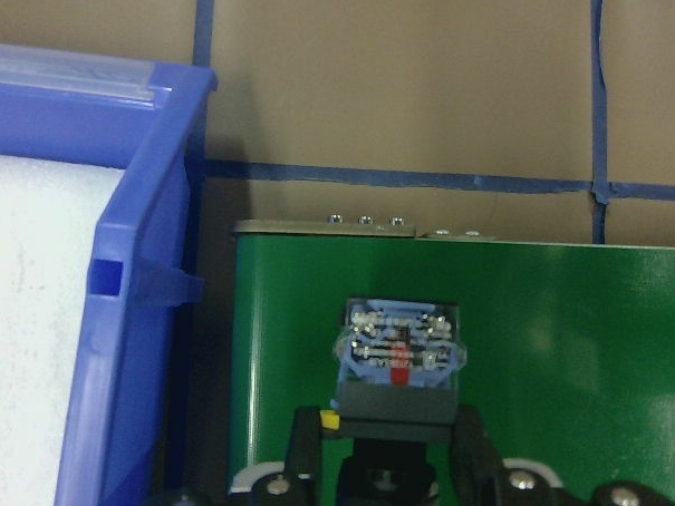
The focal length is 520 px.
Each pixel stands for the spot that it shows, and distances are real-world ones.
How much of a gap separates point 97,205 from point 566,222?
0.266 m

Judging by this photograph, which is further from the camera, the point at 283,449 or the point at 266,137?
the point at 266,137

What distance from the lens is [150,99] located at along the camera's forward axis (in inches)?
9.04

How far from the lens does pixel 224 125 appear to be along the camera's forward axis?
0.984 feet

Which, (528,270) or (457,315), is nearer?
(457,315)

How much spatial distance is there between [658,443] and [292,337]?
17.6 centimetres

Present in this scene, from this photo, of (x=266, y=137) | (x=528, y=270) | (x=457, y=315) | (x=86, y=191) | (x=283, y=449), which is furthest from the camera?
(x=266, y=137)

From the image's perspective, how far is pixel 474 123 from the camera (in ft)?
1.035

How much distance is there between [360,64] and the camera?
0.312 m

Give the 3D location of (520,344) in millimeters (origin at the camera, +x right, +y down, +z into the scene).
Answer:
(83, 42, 233)

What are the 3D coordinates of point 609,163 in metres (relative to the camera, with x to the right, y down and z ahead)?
(0.171, -0.056, 0.322)

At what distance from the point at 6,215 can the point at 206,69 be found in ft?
0.402

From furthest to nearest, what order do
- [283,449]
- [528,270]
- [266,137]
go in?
[266,137], [528,270], [283,449]

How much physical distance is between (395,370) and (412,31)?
0.247 meters

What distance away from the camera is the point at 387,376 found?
138 millimetres

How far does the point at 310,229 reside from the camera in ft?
0.742

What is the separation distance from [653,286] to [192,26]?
0.284m

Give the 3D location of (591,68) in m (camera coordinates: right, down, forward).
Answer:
(0.162, -0.118, 0.327)

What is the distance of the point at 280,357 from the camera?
0.220 metres

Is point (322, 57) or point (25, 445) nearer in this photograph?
point (25, 445)

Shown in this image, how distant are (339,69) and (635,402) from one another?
237 millimetres

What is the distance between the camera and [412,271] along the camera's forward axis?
0.755ft

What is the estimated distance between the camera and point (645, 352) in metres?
0.240
